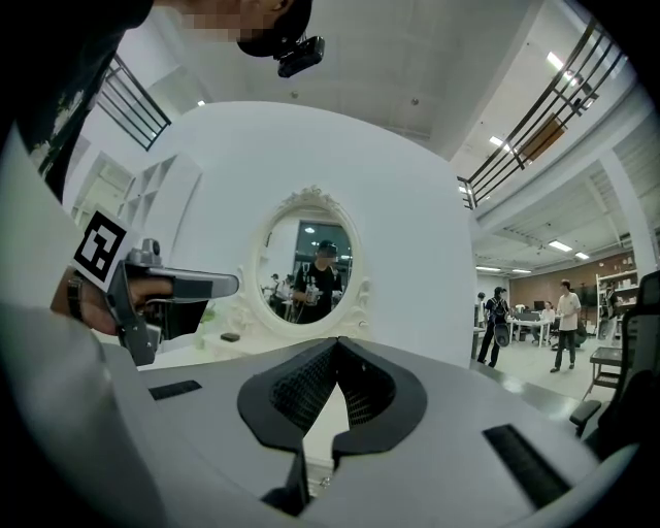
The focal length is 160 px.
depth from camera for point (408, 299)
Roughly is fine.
63 centimeters.
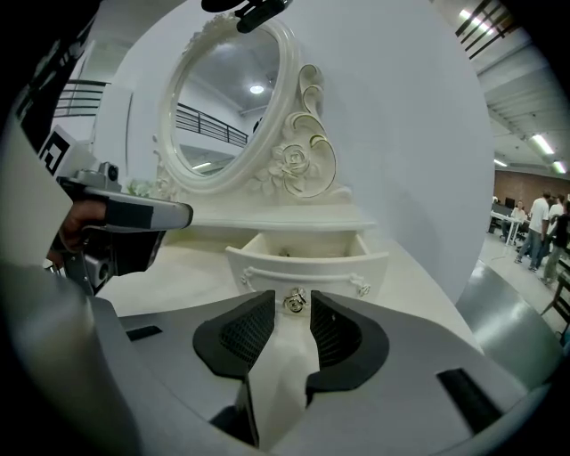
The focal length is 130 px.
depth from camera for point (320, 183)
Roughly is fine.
26 centimeters.
